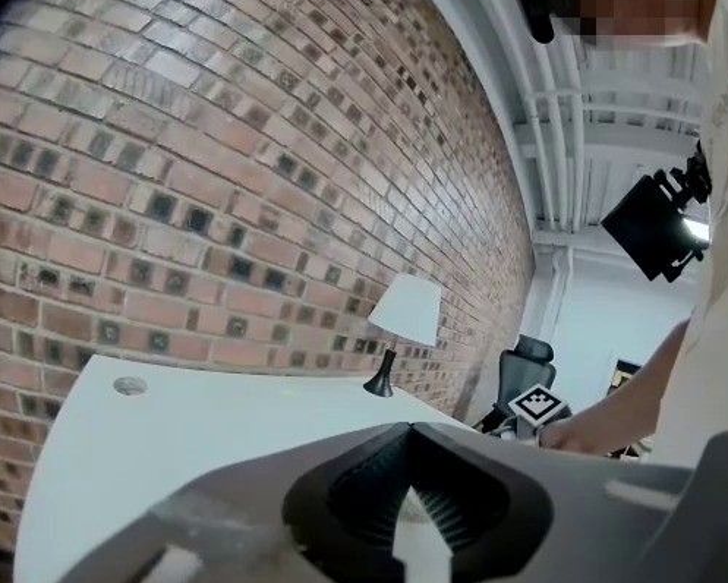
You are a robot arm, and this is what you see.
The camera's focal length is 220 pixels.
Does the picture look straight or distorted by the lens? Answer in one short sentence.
The picture is clearly distorted, with straight lines bending as they would through a wide-angle lens.

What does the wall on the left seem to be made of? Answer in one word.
Brick

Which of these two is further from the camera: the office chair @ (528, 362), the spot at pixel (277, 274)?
the office chair @ (528, 362)

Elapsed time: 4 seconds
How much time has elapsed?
4 seconds

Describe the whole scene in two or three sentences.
A gripper is in the foreground, in front of a white table with a small lamp that has a white shade and a dark base. A patterned wall runs along the left side, and a person's arm reaches in from the right near a block with a black and white marker on it. A dark office chair and a black light fixture can be seen further back, under a pale ceiling with pipes.

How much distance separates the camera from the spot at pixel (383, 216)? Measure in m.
about 0.665 meters

